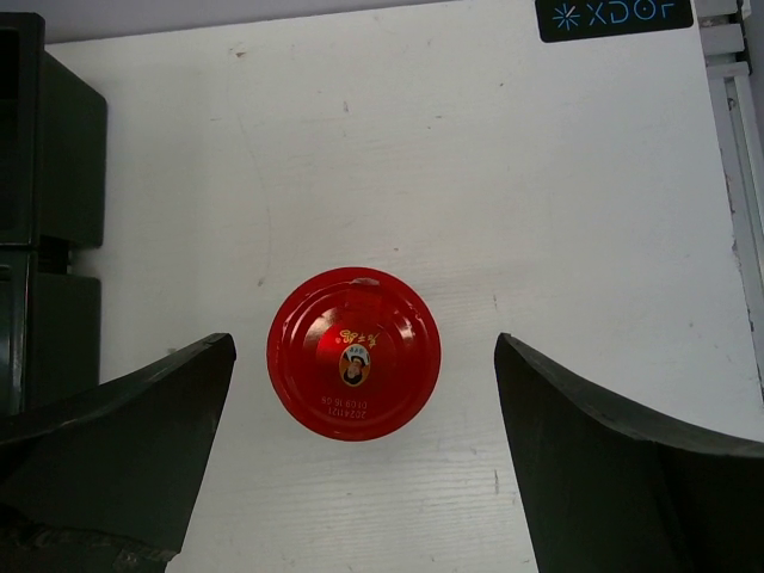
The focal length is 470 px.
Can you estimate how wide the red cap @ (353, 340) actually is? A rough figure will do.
About 0.06 meters
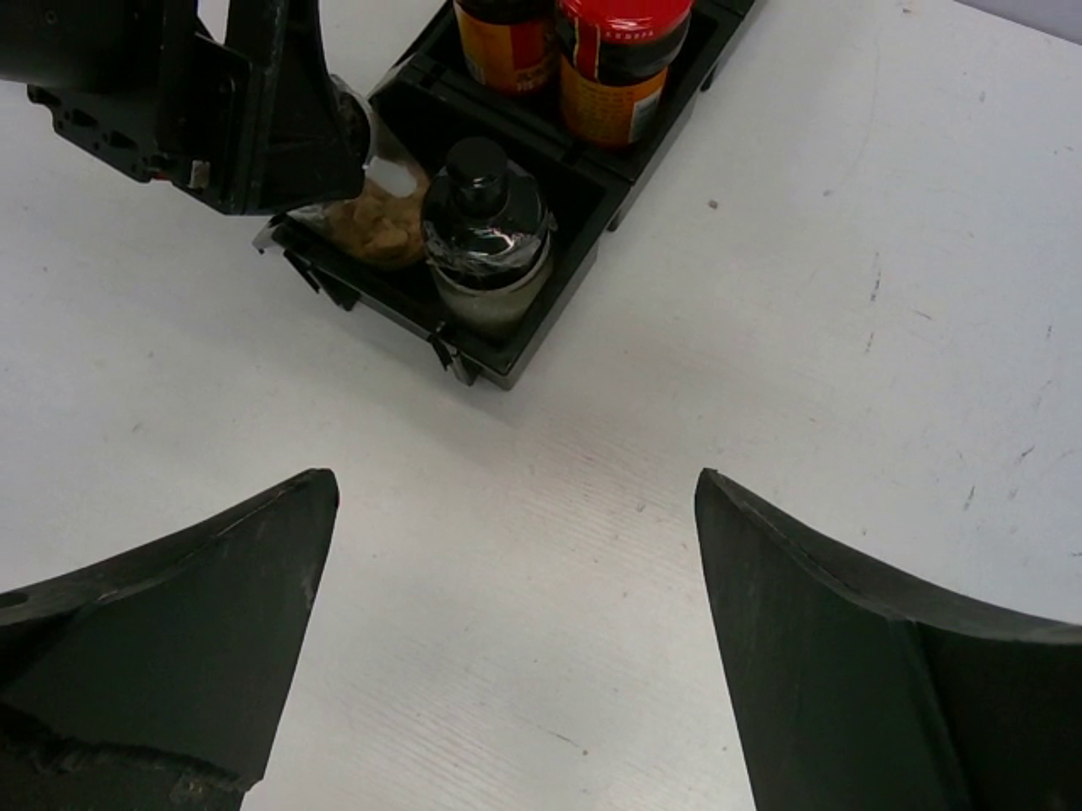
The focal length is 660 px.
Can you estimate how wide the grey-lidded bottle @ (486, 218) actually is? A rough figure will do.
About 0.07 meters
